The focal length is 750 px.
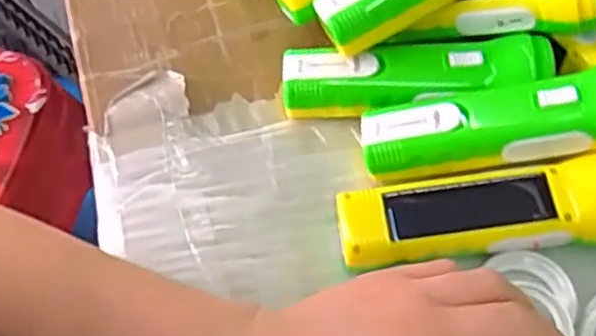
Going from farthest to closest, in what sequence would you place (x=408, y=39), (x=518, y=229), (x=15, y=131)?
(x=15, y=131), (x=408, y=39), (x=518, y=229)

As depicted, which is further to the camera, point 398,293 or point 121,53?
point 121,53

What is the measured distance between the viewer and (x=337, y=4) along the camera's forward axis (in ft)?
1.427

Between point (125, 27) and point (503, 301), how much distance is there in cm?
32.0

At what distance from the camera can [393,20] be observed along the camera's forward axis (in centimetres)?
43.3

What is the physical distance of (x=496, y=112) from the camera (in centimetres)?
41.0

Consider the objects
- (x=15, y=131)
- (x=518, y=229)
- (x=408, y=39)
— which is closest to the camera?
(x=518, y=229)

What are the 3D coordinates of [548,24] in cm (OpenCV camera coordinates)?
(14.4, -8.3, 42.6)

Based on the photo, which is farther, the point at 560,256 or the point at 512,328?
the point at 560,256

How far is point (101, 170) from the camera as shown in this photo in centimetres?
45.2

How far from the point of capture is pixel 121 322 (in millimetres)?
325

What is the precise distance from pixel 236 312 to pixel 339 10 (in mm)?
192

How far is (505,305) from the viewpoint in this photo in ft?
1.012

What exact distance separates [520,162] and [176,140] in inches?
7.98

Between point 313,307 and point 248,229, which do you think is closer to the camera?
point 313,307

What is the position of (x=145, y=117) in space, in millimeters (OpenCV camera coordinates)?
(-94, -31, 469)

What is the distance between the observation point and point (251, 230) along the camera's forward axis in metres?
0.429

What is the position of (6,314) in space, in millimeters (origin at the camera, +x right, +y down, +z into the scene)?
(-122, 61, 323)

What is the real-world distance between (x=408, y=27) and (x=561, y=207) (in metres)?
0.139

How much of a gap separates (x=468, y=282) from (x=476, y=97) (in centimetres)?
14.3

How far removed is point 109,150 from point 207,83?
0.076 m

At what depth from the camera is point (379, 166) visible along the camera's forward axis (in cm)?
42.7

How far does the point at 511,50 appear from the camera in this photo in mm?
443
